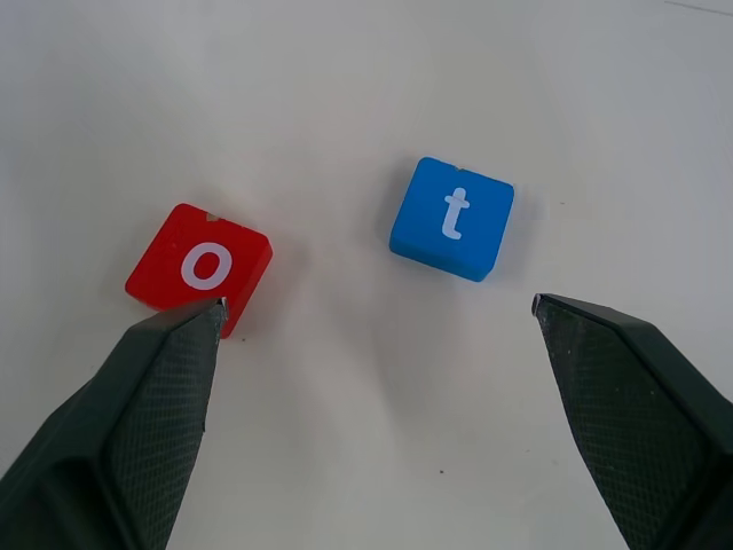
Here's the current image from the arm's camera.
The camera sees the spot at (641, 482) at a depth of 7 cm.
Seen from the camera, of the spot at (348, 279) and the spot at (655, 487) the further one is the spot at (348, 279).
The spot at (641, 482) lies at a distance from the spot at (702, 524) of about 1 cm.
